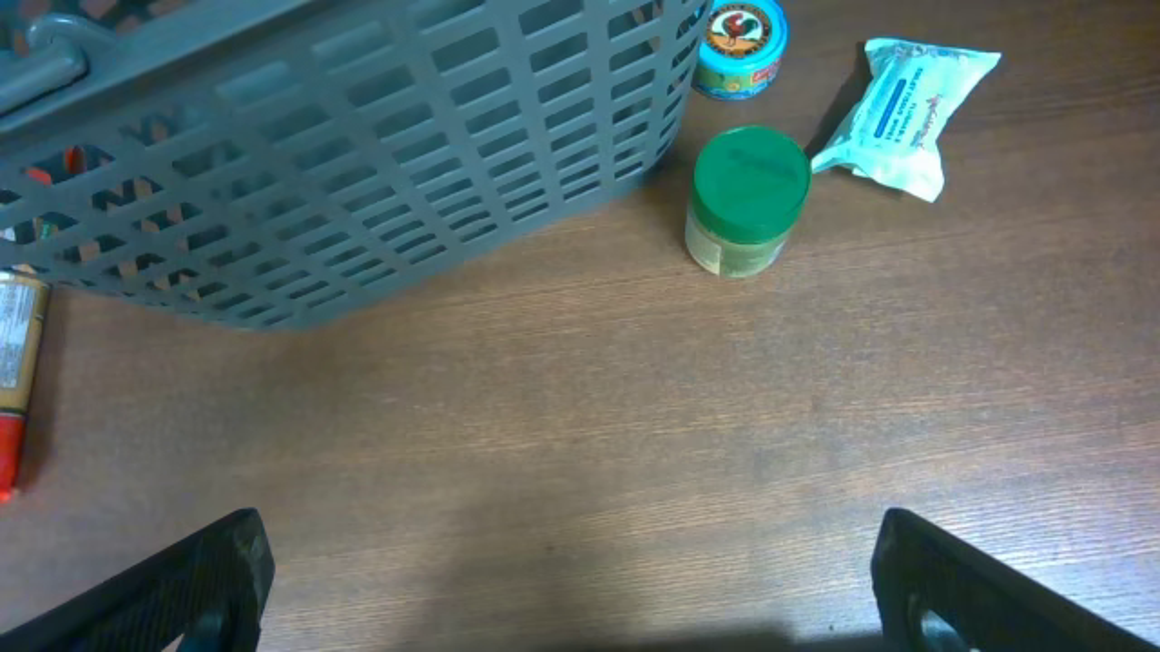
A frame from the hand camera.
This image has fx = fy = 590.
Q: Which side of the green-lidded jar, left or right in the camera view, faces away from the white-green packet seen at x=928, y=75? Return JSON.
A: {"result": "left"}
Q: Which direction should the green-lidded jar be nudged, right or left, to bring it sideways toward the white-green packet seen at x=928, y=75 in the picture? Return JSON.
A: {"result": "right"}
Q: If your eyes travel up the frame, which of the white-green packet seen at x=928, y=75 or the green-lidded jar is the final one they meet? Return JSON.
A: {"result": "the white-green packet"}
